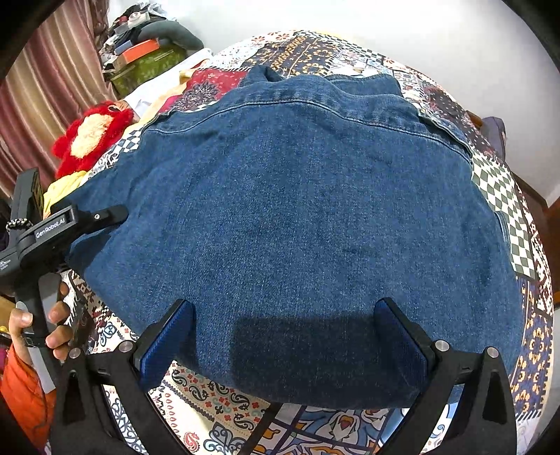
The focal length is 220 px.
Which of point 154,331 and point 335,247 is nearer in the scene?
point 154,331

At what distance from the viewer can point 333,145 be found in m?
0.139

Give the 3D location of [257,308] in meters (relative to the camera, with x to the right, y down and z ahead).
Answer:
(-0.011, 0.041, 0.102)

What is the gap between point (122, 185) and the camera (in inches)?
6.60

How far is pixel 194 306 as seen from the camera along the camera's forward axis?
0.350 ft

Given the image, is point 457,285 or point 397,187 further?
point 397,187

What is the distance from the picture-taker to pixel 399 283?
10.0 centimetres

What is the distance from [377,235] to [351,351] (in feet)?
0.211

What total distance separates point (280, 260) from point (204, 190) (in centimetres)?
7.3

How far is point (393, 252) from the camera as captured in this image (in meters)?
0.108

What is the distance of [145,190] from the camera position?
15.9 cm

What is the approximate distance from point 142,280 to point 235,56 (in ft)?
1.718

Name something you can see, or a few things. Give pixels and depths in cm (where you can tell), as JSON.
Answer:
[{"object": "patterned quilt", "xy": [504, 195]}, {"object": "large blue denim jacket", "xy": [308, 209], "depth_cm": 12.1}]

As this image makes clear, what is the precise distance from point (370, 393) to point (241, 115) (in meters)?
0.206

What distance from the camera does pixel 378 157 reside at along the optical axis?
0.135m

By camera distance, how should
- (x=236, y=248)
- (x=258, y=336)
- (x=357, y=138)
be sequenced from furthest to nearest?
(x=357, y=138)
(x=236, y=248)
(x=258, y=336)

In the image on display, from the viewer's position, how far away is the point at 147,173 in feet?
0.551

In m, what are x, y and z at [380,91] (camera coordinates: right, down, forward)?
(0.097, -0.134, 0.163)
